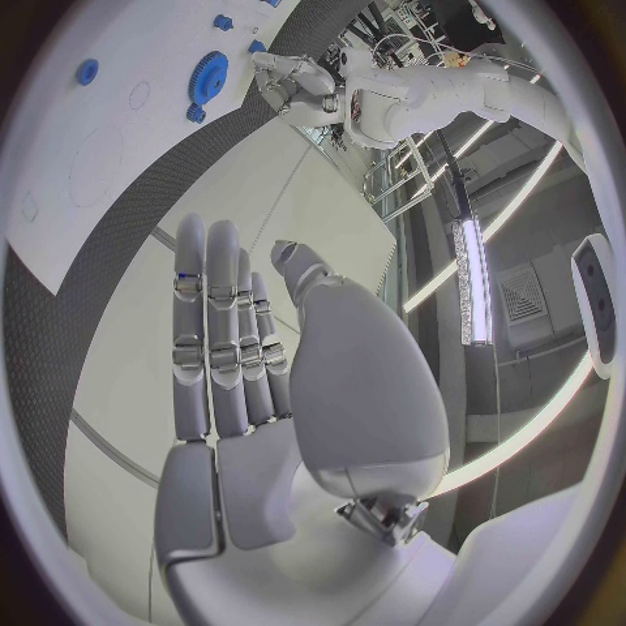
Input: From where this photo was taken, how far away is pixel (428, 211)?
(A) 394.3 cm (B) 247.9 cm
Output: (B)
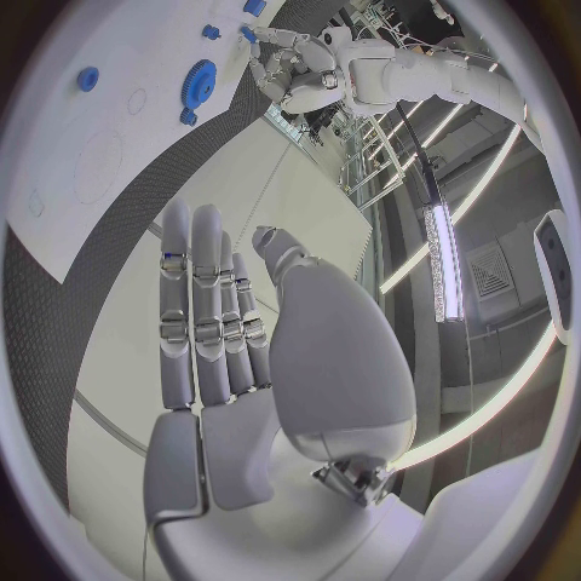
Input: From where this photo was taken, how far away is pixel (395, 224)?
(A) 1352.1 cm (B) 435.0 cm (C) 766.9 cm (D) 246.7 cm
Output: (D)
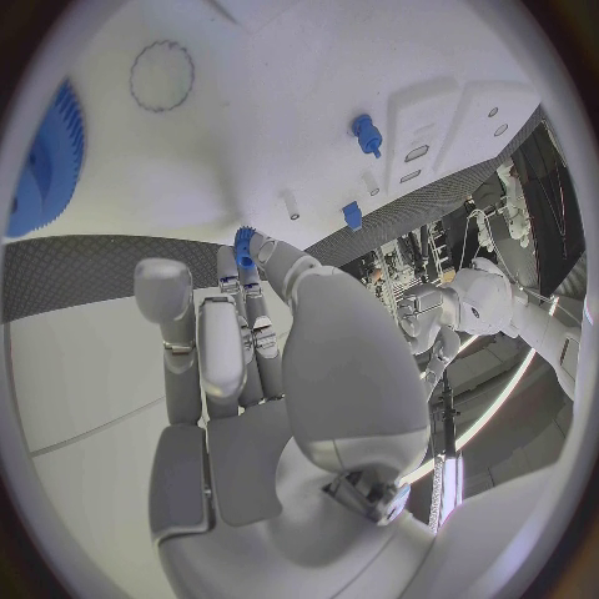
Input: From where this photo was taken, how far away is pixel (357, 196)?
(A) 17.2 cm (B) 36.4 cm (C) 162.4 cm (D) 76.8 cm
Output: (A)
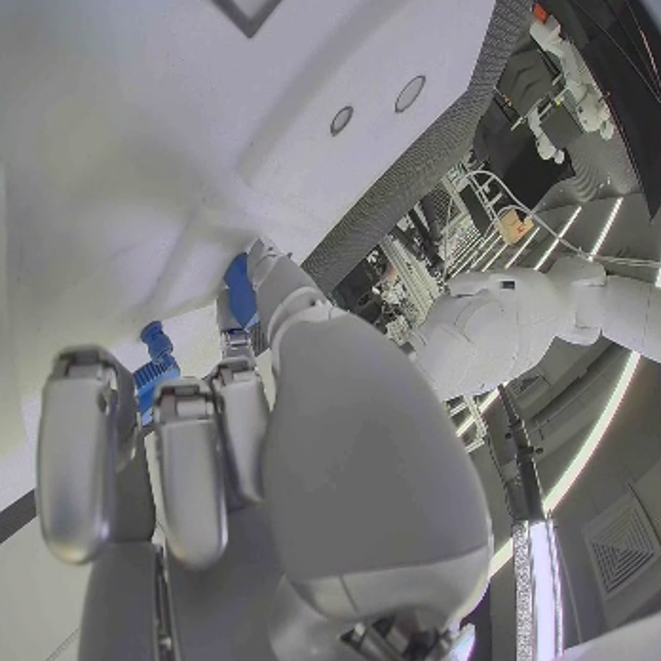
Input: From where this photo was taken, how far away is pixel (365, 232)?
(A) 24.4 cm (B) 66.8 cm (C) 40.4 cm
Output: (C)
